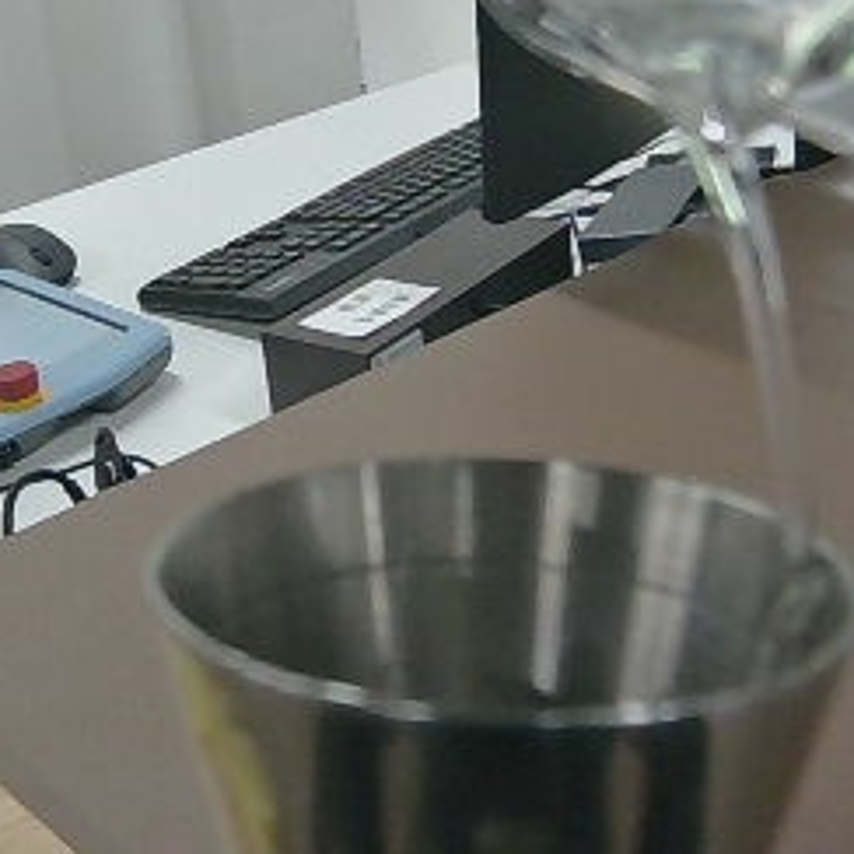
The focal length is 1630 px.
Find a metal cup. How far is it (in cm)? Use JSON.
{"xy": [491, 761], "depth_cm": 8.5}
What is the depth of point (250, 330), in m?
1.127
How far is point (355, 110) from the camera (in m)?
1.621
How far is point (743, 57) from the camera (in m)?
0.132
